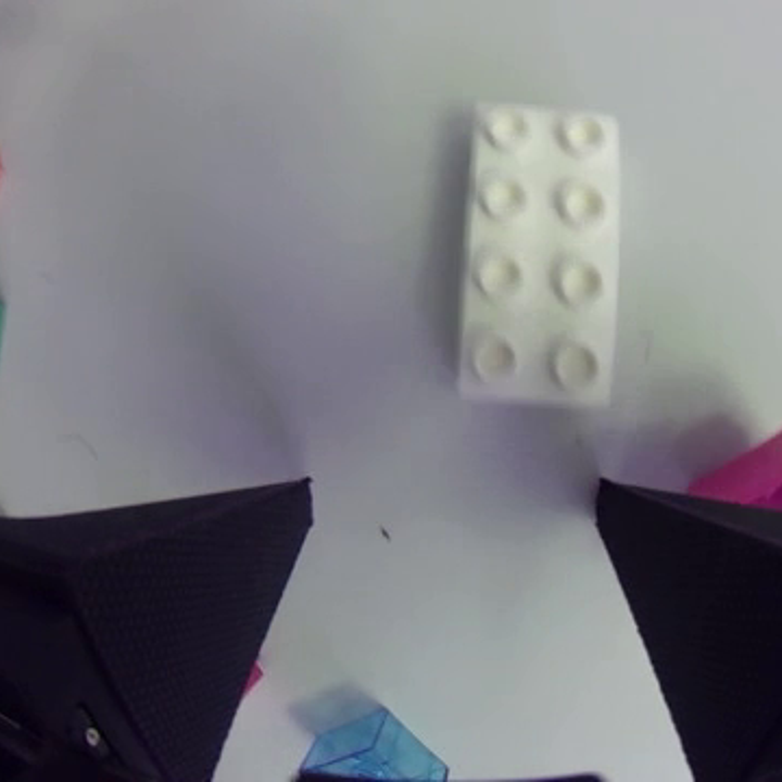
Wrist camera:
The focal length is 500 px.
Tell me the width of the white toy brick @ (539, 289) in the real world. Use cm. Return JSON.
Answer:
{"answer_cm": 2.9}
